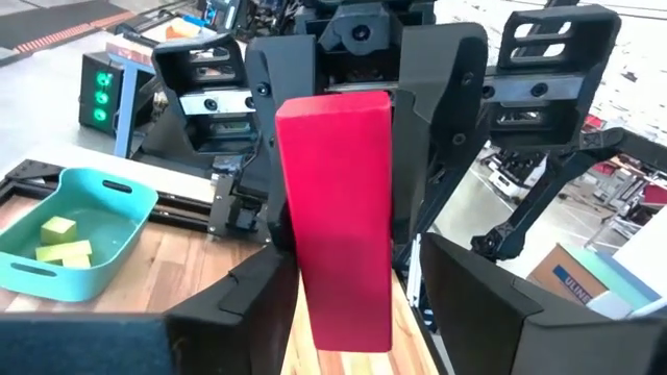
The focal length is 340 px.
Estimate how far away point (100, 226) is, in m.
0.555
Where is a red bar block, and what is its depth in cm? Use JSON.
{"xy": [331, 126], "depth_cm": 7.4}
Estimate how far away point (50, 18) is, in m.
3.561
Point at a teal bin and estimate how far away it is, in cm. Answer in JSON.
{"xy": [98, 199], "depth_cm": 56.9}
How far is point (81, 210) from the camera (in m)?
0.559
